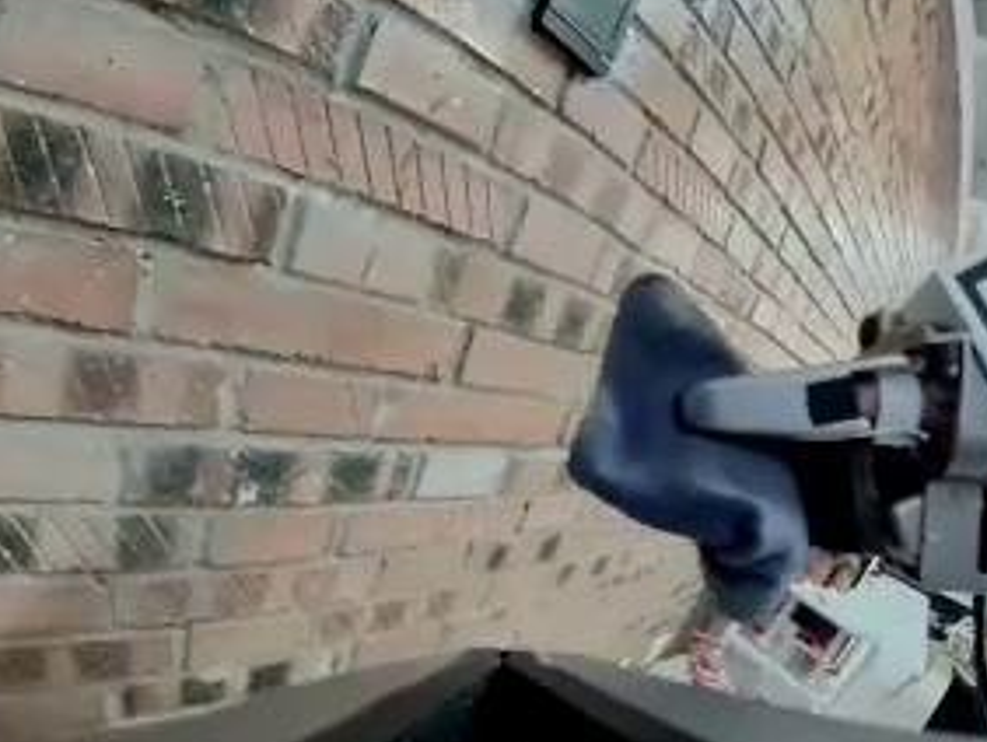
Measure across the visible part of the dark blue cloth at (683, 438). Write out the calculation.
True size ≈ 12.2 cm
Edges: (603, 358), (806, 561)
Apparent size = √((806 - 603)² + (561 - 358)²) = 287 px
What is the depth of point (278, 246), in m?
0.314
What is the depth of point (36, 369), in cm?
24.9
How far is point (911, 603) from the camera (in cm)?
139.9
